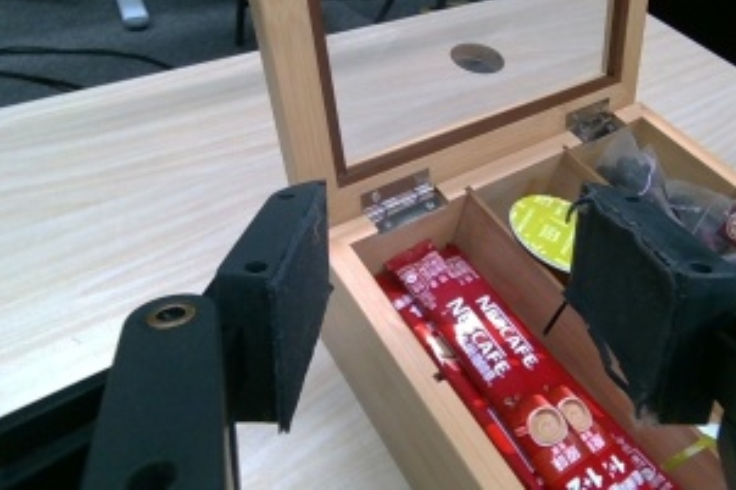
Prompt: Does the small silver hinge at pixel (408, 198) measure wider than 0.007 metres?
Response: yes

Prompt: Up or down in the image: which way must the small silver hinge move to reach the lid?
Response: up

